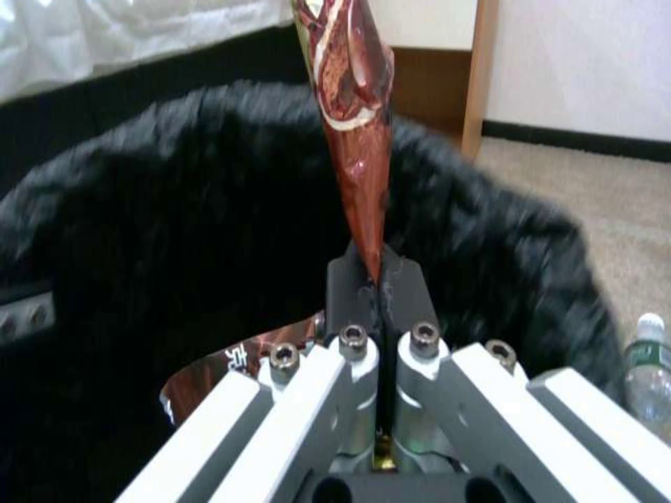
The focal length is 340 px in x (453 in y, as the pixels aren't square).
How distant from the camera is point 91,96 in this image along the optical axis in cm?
50.5

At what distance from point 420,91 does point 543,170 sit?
0.432 meters

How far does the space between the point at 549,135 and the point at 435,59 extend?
1.371 ft

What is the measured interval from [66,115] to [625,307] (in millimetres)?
944

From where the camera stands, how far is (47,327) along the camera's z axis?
15.3 cm

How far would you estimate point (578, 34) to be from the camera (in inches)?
39.00

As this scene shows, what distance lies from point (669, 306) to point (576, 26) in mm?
692

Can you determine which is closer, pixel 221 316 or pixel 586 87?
pixel 221 316

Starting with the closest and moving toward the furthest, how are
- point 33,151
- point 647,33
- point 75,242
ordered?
point 75,242, point 33,151, point 647,33

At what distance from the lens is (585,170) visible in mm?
991

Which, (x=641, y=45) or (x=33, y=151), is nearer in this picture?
(x=33, y=151)

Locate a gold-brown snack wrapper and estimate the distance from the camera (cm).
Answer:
(354,105), 9.9 cm

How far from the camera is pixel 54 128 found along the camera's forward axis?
0.471 m

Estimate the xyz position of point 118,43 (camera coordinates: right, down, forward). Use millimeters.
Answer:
(-318, -229, 491)

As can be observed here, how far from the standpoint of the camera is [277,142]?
181 mm

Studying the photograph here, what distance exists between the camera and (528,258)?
147 mm

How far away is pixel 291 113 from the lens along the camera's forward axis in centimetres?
17.8

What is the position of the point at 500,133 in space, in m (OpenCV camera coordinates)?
(0.568, -0.310, 1.168)
